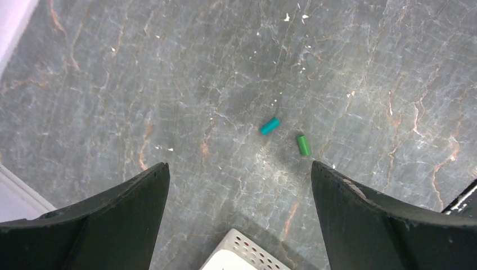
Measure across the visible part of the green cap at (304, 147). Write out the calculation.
Actual size ≈ 3.3 cm
Opposite edges: (300, 135), (307, 156)
Size in the image = √((307 - 300)² + (156 - 135)²) = 22 px
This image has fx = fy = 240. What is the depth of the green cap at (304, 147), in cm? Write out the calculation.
Depth = focal length × actual size / size in the image = 240 × 3.3 / 22 = 36.0 cm
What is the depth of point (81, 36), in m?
0.395
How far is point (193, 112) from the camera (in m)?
0.384
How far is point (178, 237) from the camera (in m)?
0.416
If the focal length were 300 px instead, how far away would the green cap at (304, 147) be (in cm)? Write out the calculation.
Depth = focal length × actual size / size in the image = 300 × 3.3 / 22 = 45.0 cm
